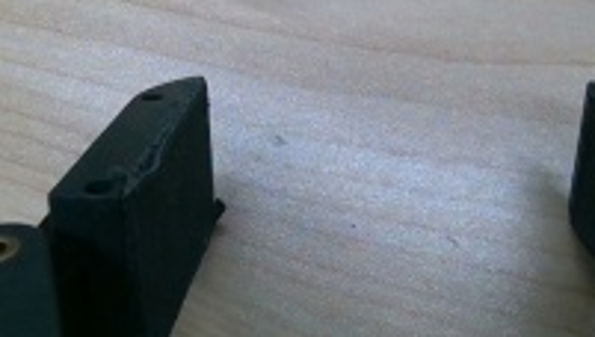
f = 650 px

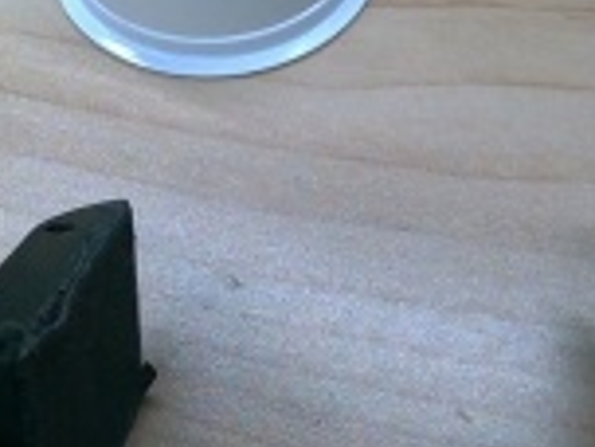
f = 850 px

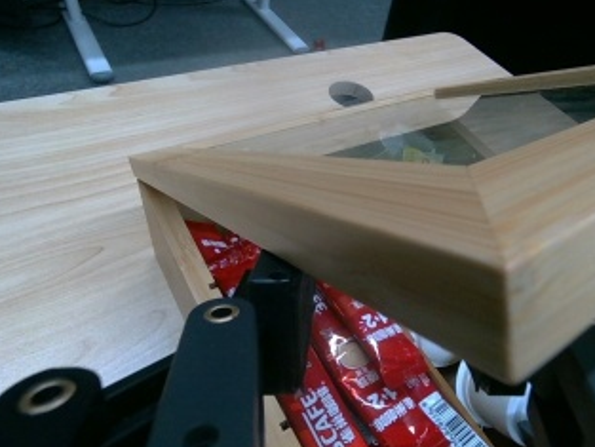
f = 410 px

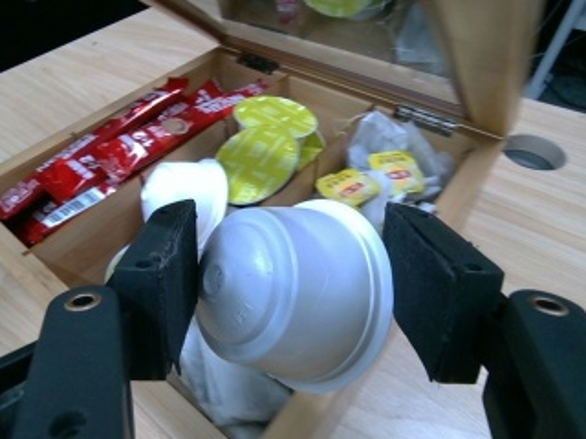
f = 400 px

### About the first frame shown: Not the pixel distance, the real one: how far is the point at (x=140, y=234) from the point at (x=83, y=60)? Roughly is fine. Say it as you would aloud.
seven centimetres

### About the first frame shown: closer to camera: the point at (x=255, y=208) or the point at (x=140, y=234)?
the point at (x=140, y=234)

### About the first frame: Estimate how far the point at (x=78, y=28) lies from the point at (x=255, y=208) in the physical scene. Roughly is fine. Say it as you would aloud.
five centimetres

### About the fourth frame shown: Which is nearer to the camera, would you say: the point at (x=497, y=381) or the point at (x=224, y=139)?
the point at (x=497, y=381)

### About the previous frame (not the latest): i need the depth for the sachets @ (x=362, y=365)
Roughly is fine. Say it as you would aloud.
eighteen centimetres

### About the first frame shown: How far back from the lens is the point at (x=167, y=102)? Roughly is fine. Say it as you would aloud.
nine centimetres

